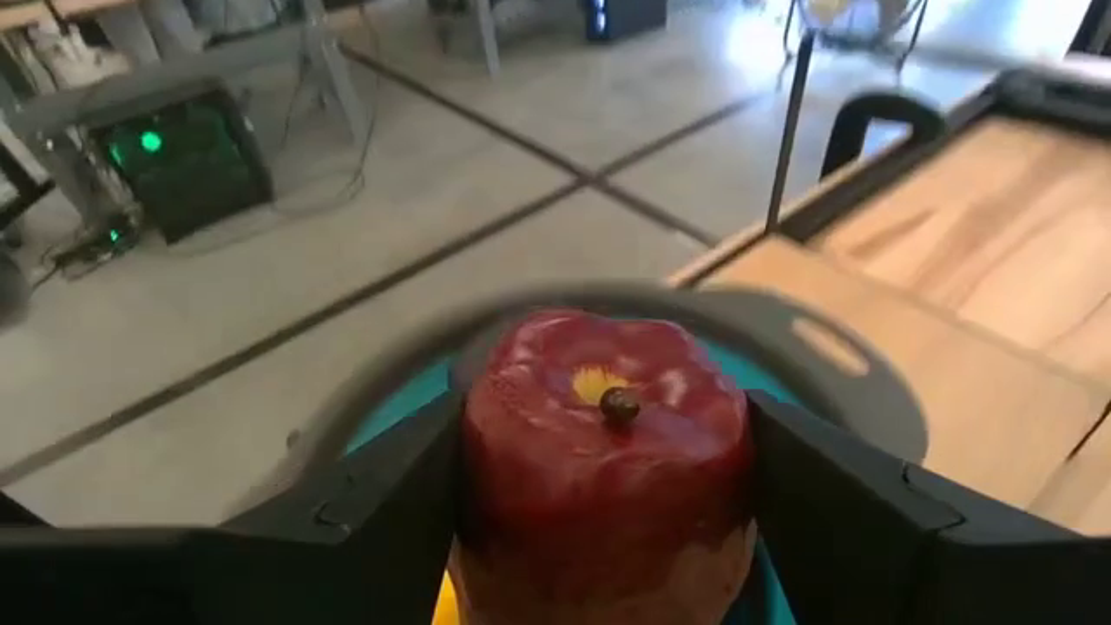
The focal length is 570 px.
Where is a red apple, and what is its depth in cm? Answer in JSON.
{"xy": [606, 453], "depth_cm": 8.2}
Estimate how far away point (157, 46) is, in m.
2.230
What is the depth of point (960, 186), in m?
0.494
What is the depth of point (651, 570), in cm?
8.5
